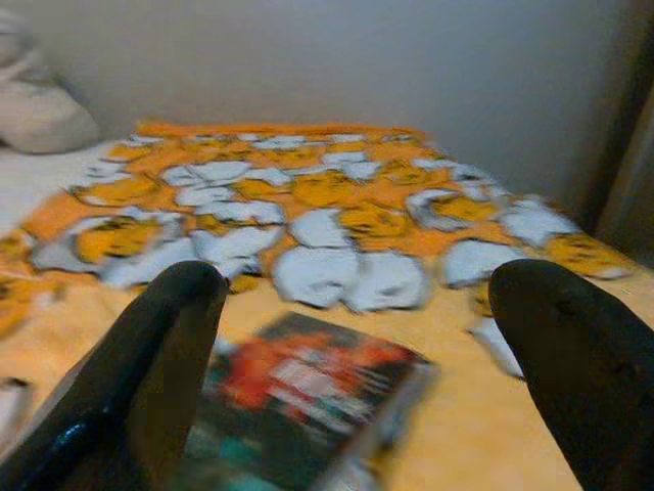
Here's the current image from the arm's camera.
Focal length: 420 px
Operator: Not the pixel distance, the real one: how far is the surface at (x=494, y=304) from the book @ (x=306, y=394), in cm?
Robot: 20.7 centimeters
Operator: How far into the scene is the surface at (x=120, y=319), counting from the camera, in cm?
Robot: 7.2 centimeters
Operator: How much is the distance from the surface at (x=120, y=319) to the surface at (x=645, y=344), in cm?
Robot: 8.6 centimeters
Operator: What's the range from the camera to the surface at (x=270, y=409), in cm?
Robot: 27.1 centimeters
